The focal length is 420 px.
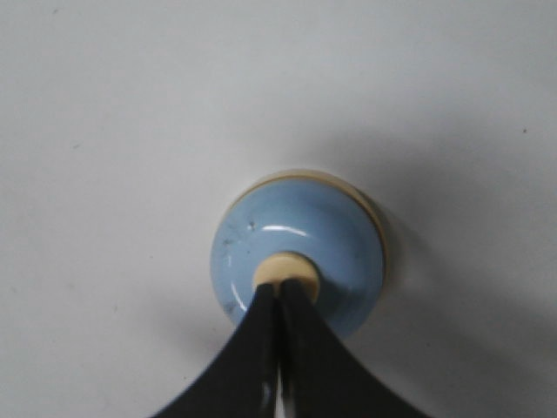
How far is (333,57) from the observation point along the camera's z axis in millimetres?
144

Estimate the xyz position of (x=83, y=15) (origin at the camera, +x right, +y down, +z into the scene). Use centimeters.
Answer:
(-7.0, -6.5, 15.1)

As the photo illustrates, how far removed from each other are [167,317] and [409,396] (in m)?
0.095

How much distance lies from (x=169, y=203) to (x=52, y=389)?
0.092m

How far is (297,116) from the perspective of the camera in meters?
0.148

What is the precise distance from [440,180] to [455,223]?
16mm

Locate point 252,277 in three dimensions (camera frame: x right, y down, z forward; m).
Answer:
(-0.009, 0.023, 0.129)

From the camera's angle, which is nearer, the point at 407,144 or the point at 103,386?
the point at 407,144

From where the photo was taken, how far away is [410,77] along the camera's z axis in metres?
0.142

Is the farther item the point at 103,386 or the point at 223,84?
the point at 103,386

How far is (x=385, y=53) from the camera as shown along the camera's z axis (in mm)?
142

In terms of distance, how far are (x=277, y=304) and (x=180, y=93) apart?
86 millimetres

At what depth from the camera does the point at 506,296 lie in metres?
0.149

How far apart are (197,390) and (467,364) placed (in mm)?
120

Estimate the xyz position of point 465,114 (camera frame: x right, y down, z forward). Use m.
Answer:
(0.061, -0.028, 0.142)

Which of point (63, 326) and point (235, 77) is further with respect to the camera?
point (63, 326)

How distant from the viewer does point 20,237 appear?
16.6 cm

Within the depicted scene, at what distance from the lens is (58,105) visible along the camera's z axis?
0.157 m

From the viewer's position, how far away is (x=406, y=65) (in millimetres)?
142

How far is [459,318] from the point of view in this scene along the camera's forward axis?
0.152 m

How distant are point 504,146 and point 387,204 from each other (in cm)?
4.2
